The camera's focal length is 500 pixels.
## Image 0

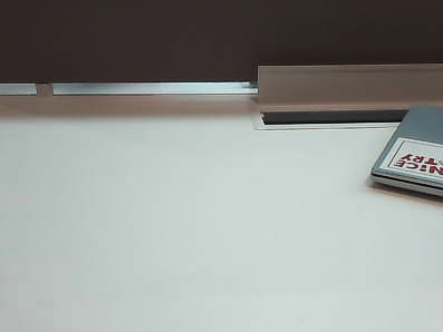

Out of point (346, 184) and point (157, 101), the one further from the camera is point (157, 101).
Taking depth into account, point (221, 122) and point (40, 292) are 38.0 centimetres apart.
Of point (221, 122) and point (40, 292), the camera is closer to point (40, 292).
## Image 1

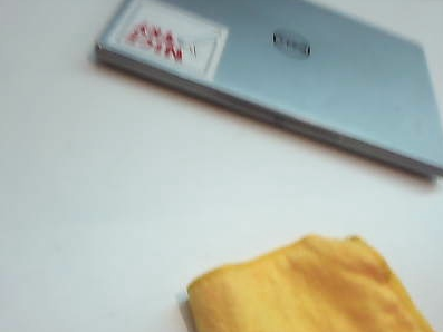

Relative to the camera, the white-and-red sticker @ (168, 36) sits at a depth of 45.6 centimetres.
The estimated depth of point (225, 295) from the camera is 27.7 centimetres.
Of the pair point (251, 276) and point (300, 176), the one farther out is point (300, 176).
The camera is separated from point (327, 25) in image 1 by 57.1 centimetres.
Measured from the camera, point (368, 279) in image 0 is 37.2 centimetres away.
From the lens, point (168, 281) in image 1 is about 30.2 centimetres away.
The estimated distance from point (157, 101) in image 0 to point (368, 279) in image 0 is 48.1 centimetres.
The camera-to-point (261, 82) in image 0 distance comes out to 74.8 centimetres.
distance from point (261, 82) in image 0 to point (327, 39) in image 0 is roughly 11.4 centimetres
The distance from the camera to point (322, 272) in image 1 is 31.3 centimetres.
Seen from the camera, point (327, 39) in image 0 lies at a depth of 74.7 centimetres.
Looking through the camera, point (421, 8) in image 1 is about 76.1 centimetres away.
